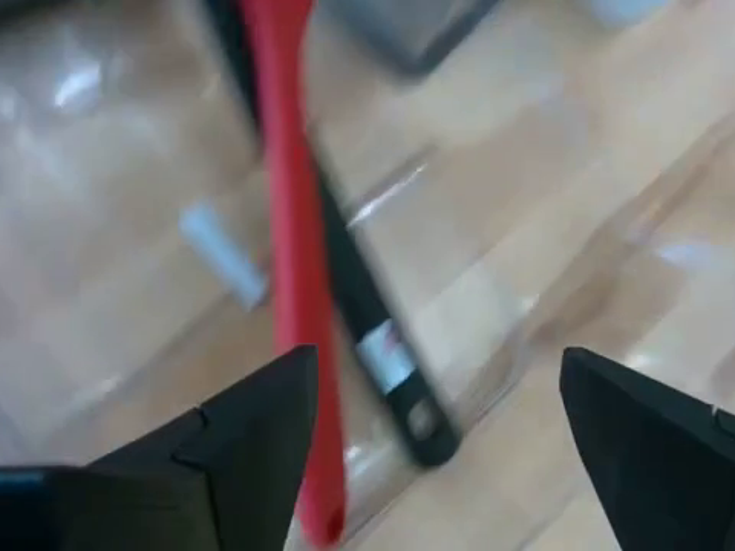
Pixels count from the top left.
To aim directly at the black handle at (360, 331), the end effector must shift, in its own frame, down.
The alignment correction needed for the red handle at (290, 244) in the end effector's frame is 4.5 cm left and 1.1 cm up.
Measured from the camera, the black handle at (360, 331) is 18.6 cm away.
